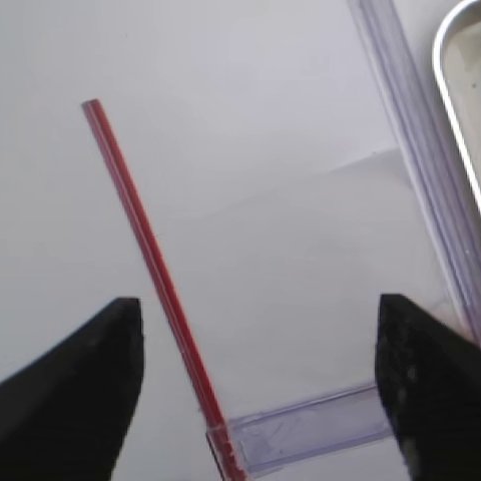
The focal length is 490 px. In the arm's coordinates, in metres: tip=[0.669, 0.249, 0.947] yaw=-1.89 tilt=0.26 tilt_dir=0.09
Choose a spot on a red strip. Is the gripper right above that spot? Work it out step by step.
Red strip: pixel (151, 262)
Spot straight below the gripper: (285, 225)
Error right in the picture ≈ -0.081 m
Error up in the picture ≈ -0.024 m
Picture right, in the arm's axes = (cos(yaw), sin(yaw)) = (cos(-1.89), sin(-1.89)) = (-0.314, -0.949)
Picture up, in the arm's axes = (-sin(yaw), cos(yaw)) = (0.949, -0.314)
Move = error right × picture right + error up × picture up = -0.081 × (-0.314, -0.949) + (-0.024) × (0.949, -0.314) = (0.003, 0.084) m
Goal = tip + move = (0.669, 0.249) + (0.003, 0.084) = (0.672, 0.333) m
Distance to move = √(0.003² + 0.084²) = 0.084 m
Lined up (within 0.02 m)? 0.084 ≥ 0.02, so no
